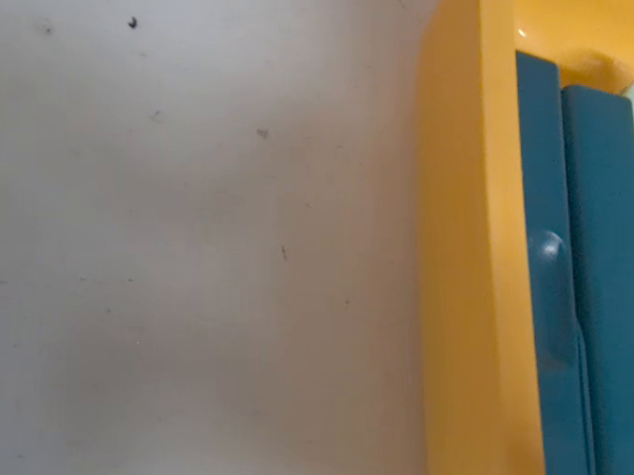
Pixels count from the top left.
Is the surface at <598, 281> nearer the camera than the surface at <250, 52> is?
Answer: yes
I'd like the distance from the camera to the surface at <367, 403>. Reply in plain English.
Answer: Looks like 17.1 centimetres.
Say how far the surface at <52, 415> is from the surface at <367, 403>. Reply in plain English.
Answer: Just about 7.2 centimetres.
